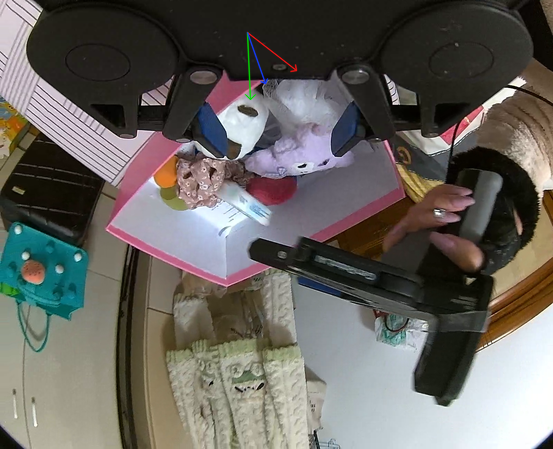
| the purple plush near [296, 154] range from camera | 22.7 cm |
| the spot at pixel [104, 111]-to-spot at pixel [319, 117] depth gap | 17.3 cm |
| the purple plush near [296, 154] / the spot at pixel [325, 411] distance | 137.7 cm |
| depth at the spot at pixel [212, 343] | 84.5 cm |
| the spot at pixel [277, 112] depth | 24.4 cm |
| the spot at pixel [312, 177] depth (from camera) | 36.7 cm |
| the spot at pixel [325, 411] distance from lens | 102.3 cm |
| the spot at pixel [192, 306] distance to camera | 105.0 cm |
